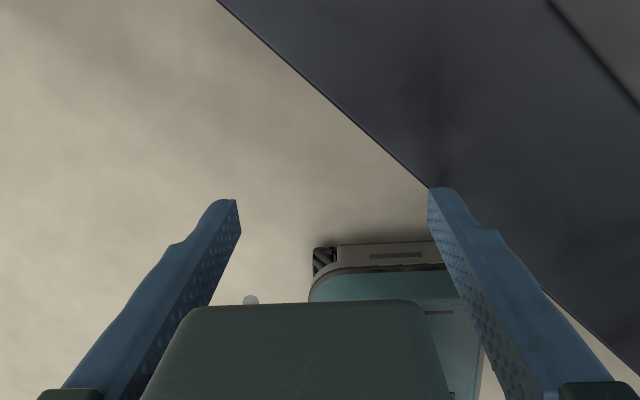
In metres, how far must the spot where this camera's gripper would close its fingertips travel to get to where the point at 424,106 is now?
0.058

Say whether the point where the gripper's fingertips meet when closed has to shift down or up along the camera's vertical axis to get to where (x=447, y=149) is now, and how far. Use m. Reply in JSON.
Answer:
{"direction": "up", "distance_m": 0.026}

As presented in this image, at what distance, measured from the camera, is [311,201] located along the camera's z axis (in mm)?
1136

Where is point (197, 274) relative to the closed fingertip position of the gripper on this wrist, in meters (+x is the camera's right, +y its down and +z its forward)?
(-0.043, 0.018, -0.047)

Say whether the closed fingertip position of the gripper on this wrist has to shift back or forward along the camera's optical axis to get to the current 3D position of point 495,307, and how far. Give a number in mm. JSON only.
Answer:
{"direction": "back", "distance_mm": 75}

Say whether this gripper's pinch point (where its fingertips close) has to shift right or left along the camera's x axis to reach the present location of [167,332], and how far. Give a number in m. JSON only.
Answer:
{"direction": "left", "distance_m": 0.044}

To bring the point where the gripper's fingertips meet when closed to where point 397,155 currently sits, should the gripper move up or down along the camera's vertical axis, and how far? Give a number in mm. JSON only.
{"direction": "up", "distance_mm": 24}

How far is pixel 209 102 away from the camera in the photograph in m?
1.031

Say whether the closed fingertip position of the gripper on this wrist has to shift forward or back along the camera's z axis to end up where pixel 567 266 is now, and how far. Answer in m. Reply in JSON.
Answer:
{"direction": "forward", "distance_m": 0.019}

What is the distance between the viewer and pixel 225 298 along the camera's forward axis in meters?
1.294

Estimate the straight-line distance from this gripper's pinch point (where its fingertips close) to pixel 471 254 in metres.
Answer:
0.068

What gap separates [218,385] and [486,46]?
0.154 metres

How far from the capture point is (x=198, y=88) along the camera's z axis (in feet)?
3.336

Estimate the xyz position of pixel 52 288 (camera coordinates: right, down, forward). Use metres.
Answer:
(-0.897, 0.297, 1.307)

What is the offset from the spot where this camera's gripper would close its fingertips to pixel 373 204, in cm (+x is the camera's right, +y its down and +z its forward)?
(15.0, 0.8, 96.3)

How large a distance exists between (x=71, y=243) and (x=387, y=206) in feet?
3.258

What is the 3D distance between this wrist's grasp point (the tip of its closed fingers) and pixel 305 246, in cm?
104.1

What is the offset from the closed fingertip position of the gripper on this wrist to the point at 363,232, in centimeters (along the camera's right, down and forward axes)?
(12.6, 9.3, 100.3)

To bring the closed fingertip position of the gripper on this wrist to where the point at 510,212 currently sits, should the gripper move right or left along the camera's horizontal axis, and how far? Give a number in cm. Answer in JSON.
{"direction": "right", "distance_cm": 8.2}

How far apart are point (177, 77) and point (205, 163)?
0.780 feet
